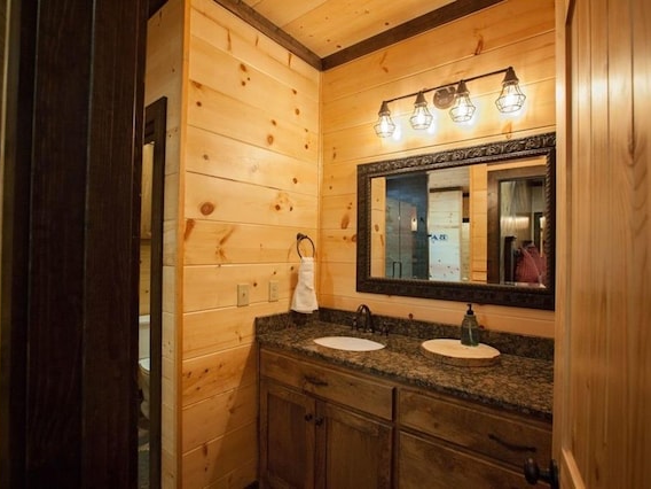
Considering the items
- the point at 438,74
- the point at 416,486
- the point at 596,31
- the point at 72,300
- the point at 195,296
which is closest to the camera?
the point at 72,300

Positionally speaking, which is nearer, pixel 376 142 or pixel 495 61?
pixel 495 61

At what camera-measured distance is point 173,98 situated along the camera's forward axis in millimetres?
1533

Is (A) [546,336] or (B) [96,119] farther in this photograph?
(A) [546,336]

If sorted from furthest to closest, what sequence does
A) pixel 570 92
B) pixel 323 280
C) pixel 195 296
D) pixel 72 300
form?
pixel 323 280
pixel 195 296
pixel 570 92
pixel 72 300

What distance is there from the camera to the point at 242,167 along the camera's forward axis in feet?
5.72

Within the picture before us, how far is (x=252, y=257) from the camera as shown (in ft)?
5.91

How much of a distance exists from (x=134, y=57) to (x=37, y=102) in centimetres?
13

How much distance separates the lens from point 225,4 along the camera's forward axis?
1.66 meters

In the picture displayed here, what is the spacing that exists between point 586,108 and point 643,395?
473 mm

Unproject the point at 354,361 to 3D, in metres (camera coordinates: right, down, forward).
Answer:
(0.12, 0.51, 1.45)

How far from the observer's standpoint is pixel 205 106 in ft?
5.17

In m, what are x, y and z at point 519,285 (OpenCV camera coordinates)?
(0.88, 0.19, 1.55)

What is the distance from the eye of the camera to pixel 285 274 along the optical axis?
2005 millimetres

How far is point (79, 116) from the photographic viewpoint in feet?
1.15

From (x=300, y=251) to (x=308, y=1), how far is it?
1.36 m

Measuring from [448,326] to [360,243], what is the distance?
2.22 feet

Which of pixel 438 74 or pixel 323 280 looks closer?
pixel 438 74

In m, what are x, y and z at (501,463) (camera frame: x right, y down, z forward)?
(0.57, 0.71, 1.10)

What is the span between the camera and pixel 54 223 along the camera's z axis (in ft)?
1.11

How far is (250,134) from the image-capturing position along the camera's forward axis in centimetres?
179

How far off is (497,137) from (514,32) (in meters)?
0.48

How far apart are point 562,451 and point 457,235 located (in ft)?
3.76
